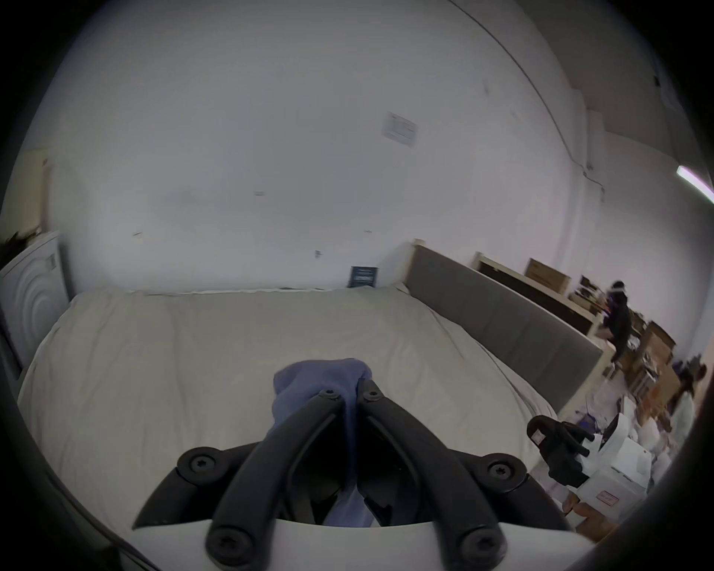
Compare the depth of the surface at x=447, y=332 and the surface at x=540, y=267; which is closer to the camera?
the surface at x=447, y=332
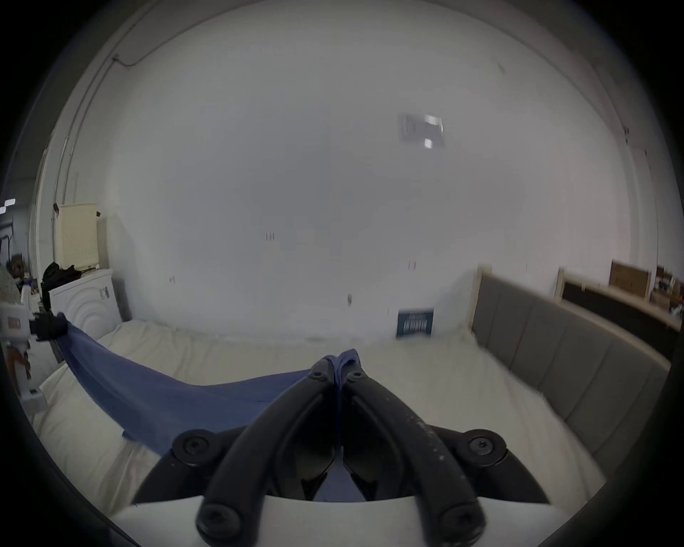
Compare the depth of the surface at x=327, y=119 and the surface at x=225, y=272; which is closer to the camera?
the surface at x=327, y=119
